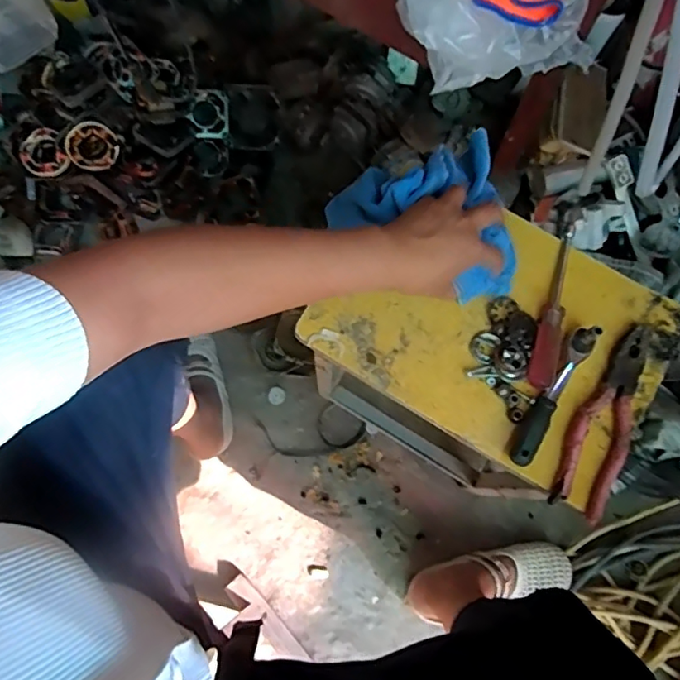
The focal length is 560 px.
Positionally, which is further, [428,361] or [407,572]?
[407,572]

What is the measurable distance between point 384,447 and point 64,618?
0.701 m

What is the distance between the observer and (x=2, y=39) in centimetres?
62.6

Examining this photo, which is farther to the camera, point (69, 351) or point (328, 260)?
point (328, 260)

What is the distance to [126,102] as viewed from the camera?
37.05 inches

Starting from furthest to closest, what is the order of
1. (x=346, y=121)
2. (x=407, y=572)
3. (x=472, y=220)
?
(x=346, y=121) > (x=407, y=572) > (x=472, y=220)

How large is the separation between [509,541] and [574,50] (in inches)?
28.38

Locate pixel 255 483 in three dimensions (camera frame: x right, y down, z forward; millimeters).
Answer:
(-141, 238, 929)

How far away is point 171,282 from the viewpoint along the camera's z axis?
0.358m

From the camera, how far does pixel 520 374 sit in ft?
1.775

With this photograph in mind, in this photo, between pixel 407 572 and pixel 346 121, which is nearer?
pixel 407 572

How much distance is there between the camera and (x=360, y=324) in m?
0.561

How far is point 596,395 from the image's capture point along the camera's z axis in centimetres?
53.7

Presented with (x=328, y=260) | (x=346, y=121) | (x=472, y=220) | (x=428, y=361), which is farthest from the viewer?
(x=346, y=121)

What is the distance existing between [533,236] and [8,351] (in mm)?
498

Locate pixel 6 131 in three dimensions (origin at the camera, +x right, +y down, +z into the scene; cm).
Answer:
(-60.5, -37.7, 101.7)

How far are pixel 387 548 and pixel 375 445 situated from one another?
0.166 meters

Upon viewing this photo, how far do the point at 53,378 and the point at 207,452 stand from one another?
58.6 cm

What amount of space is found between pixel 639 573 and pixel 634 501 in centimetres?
11.1

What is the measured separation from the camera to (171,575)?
53.8 cm

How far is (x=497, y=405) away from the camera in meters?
0.538

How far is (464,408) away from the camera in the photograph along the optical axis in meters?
0.541

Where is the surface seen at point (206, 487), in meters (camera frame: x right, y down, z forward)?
(-0.221, 0.244, 0.928)
